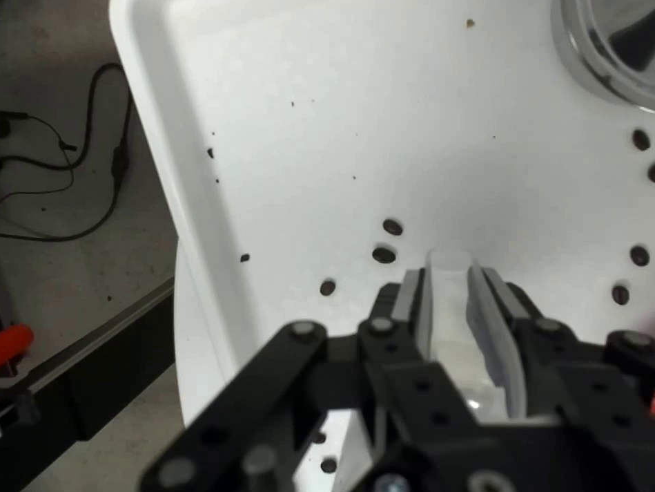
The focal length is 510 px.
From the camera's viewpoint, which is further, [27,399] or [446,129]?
[27,399]

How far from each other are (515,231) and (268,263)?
0.486ft

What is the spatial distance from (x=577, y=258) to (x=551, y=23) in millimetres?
120

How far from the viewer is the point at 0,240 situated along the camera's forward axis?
1353 millimetres

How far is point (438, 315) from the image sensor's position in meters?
0.142

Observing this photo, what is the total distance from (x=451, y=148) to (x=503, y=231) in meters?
0.054

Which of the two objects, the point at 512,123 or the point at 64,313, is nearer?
the point at 512,123

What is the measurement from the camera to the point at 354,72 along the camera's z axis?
26.9cm

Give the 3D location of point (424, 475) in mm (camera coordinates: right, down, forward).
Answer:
(15, 36, 79)

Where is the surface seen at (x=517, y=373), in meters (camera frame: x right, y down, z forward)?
(0.046, 0.030, 0.119)

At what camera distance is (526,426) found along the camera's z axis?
9.3cm

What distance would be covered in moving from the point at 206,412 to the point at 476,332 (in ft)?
0.302

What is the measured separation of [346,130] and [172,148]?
0.100 m

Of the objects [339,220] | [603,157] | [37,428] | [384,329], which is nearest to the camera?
[384,329]

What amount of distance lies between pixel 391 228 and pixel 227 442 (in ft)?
0.702

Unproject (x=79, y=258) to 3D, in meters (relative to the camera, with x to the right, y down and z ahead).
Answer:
(-0.628, 0.031, 1.314)

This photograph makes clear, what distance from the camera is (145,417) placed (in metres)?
1.425

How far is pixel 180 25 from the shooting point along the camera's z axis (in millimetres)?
283

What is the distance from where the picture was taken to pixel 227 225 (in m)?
0.316

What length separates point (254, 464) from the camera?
8.4cm

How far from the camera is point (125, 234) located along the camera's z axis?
126.5 centimetres

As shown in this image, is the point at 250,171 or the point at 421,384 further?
the point at 250,171

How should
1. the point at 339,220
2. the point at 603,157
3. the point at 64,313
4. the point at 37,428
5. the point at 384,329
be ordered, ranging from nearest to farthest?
the point at 384,329 → the point at 603,157 → the point at 339,220 → the point at 37,428 → the point at 64,313
